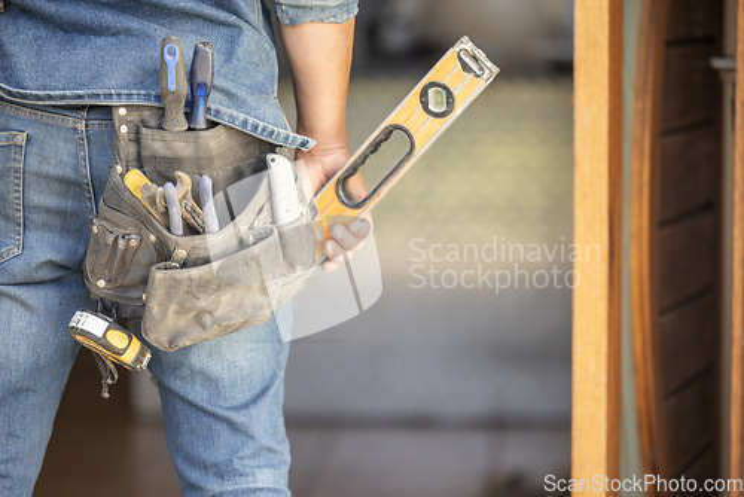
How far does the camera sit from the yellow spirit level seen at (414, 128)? Roughly 1.87 metres from the viewpoint.
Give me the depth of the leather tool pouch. Around 1.66 metres.
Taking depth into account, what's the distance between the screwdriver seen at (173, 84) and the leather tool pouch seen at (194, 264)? I get 0.20 metres.
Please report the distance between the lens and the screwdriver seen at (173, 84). It's about 1.61 metres away.
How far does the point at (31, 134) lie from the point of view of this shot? It's 1.67 metres away.
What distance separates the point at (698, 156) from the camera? 2.40 metres.
